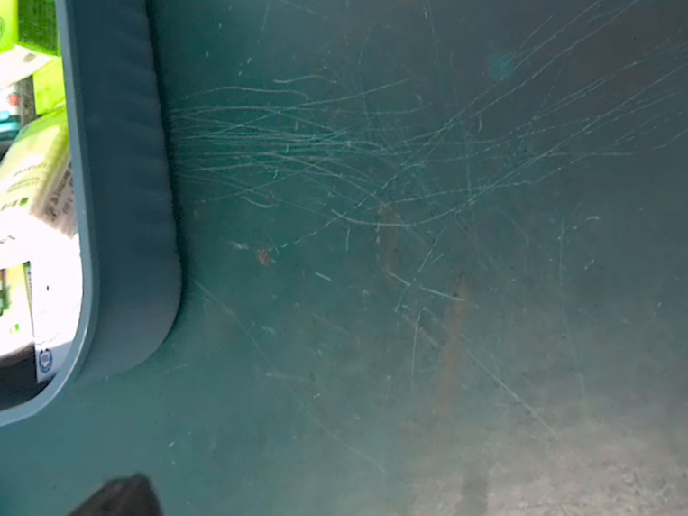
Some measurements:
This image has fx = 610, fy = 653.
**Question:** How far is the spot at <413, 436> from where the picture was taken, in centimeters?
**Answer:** about 26.3 cm

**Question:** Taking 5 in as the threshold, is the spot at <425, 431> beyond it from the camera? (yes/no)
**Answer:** yes

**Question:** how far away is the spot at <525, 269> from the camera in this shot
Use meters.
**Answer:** about 0.241 m

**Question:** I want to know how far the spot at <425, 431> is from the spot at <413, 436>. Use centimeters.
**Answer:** about 0.6 cm

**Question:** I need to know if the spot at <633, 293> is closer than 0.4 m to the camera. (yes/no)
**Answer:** yes

